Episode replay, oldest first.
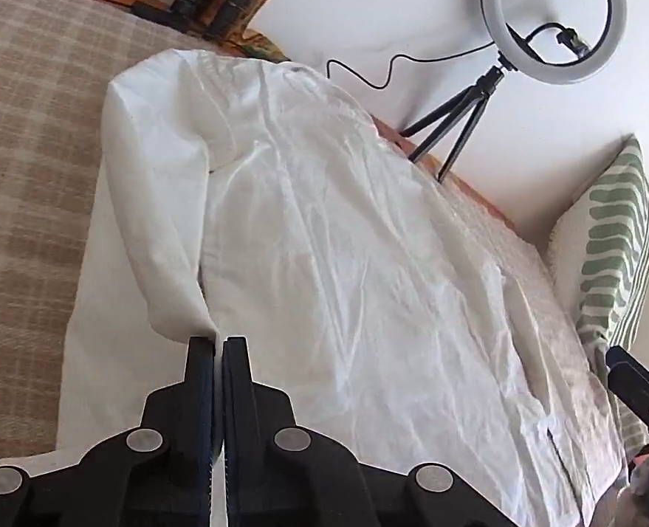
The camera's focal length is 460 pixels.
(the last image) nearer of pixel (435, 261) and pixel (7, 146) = pixel (7, 146)
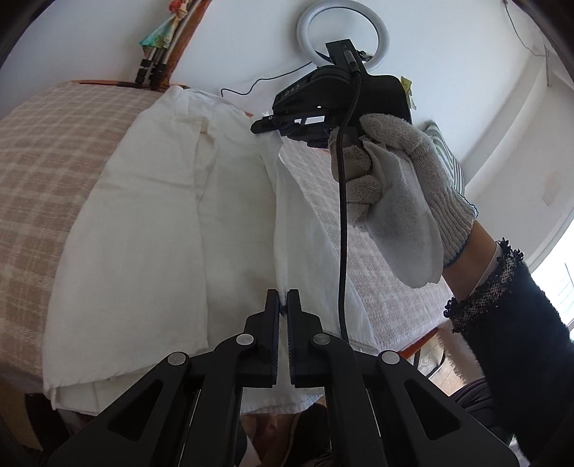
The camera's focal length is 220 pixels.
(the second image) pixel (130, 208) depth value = 14.5 cm
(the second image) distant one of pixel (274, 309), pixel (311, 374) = pixel (274, 309)
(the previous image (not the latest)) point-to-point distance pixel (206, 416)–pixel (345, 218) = 32.5 cm
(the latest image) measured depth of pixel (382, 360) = 6.0 cm
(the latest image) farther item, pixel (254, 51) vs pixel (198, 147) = pixel (254, 51)
